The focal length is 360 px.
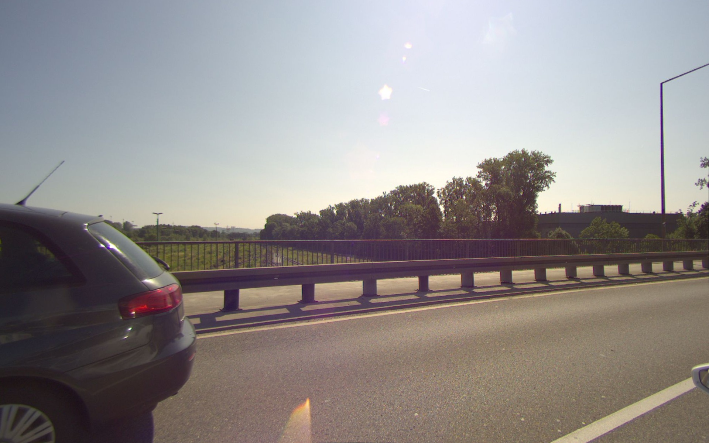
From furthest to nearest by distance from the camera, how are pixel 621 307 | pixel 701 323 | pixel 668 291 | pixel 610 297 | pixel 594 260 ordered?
pixel 594 260
pixel 668 291
pixel 610 297
pixel 621 307
pixel 701 323

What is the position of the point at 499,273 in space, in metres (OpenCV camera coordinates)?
(3.56, 1.19, 9.10)

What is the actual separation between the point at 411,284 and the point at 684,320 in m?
4.58

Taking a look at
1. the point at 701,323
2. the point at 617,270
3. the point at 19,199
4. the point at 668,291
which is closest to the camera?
the point at 19,199

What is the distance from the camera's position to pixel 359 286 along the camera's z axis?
25.8ft

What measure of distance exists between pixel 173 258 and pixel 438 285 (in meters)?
6.50

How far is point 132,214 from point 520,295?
285 inches

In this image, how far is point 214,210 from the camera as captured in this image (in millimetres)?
2673

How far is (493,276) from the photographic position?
967 centimetres

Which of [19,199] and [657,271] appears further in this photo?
[657,271]

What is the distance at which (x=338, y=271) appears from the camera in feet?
21.5

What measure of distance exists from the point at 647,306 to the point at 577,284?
2.54 m

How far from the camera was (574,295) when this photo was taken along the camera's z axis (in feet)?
25.1

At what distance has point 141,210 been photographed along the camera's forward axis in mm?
2363

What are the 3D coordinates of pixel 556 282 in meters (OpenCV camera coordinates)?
(4.90, 1.39, 8.95)

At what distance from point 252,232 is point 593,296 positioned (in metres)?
7.68

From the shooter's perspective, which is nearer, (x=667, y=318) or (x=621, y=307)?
(x=667, y=318)

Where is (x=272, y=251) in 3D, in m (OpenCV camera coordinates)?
(-0.64, 0.20, 2.75)

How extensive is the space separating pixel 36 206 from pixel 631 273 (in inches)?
533

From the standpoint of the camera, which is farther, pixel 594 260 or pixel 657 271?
pixel 657 271

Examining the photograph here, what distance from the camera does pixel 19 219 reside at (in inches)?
81.4

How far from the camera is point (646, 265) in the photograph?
42.4 feet

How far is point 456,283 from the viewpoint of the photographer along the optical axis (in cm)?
840
